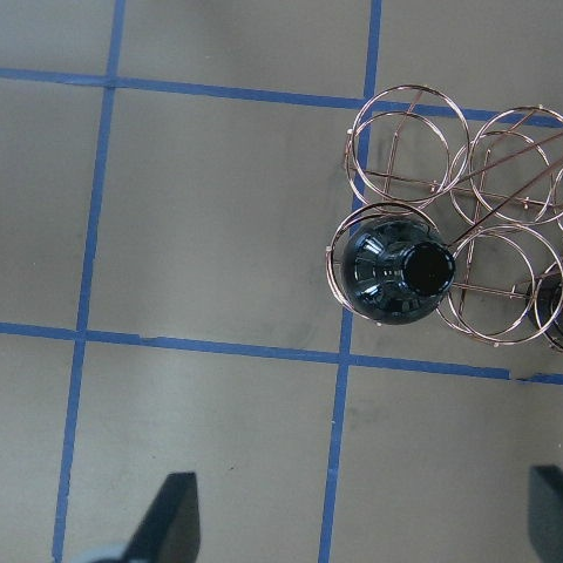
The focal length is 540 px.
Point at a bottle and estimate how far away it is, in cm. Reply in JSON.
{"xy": [399, 264], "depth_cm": 25.3}
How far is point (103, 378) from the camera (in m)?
0.501
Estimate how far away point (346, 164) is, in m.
0.492
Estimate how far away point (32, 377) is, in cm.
50.1
